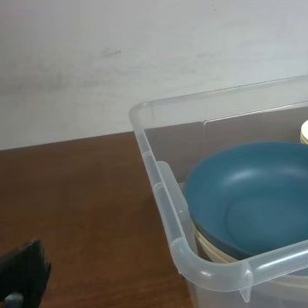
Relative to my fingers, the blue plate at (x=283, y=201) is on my right.
